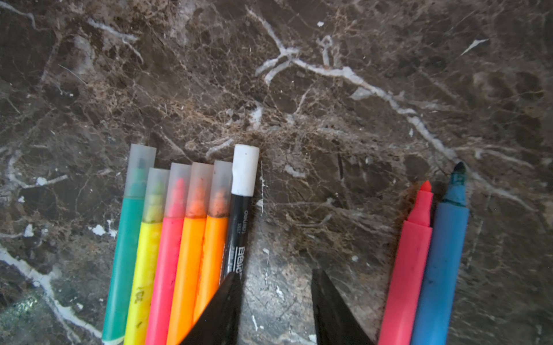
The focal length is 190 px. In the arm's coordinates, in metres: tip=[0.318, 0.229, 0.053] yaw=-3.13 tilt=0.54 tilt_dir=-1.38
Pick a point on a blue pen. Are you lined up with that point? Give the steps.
Blue pen: at (442, 263)
Going straight down, the gripper lands at: (282, 252)
Offset right in the image ≈ 0.097 m
Offset up in the image ≈ 0.002 m
Image right, in the arm's axes = (cos(yaw), sin(yaw)) = (cos(-3.13), sin(-3.13)) = (-1.000, -0.012)
Image up, in the arm's axes = (-sin(yaw), cos(yaw)) = (0.012, -1.000)
Move = offset right × image right + offset up × image up = 0.097 × (-1.000, -0.012) + 0.002 × (0.012, -1.000) = (-0.097, -0.003) m
Target = tip + move = (0.318, 0.229) + (-0.097, -0.003) = (0.221, 0.226) m
Length of the move = √((-0.097)² + (-0.003)²) = 0.097 m
Lined up (within 0.02 m)? 0.097 ≥ 0.02, so no
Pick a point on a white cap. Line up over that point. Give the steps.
White cap: at (245, 170)
Going straight down, the gripper lands at: (282, 252)
Offset right in the image ≈ -0.024 m
Offset up in the image ≈ 0.053 m
Image right, in the arm's axes = (cos(yaw), sin(yaw)) = (cos(-3.13), sin(-3.13)) = (-1.000, -0.012)
Image up, in the arm's axes = (-sin(yaw), cos(yaw)) = (0.012, -1.000)
Move = offset right × image right + offset up × image up = -0.024 × (-1.000, -0.012) + 0.053 × (0.012, -1.000) = (0.025, -0.053) m
Target = tip + move = (0.318, 0.229) + (0.025, -0.053) = (0.343, 0.176) m
Length of the move = √(0.025² + (-0.053)²) = 0.059 m
Lined up before moving (within 0.02 m)? 0.059 ≥ 0.02, so no
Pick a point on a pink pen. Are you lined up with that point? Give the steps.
Pink pen: at (409, 268)
Going straight down, the gripper lands at: (282, 252)
Offset right in the image ≈ 0.077 m
Offset up in the image ≈ -0.001 m
Image right, in the arm's axes = (cos(yaw), sin(yaw)) = (cos(-3.13), sin(-3.13)) = (-1.000, -0.012)
Image up, in the arm's axes = (-sin(yaw), cos(yaw)) = (0.012, -1.000)
Move = offset right × image right + offset up × image up = 0.077 × (-1.000, -0.012) + (-0.001) × (0.012, -1.000) = (-0.077, 0.000) m
Target = tip + move = (0.318, 0.229) + (-0.077, 0.000) = (0.241, 0.229) m
Length of the move = √((-0.077)² + 0.000²) = 0.077 m
Lined up (within 0.02 m)? 0.077 ≥ 0.02, so no
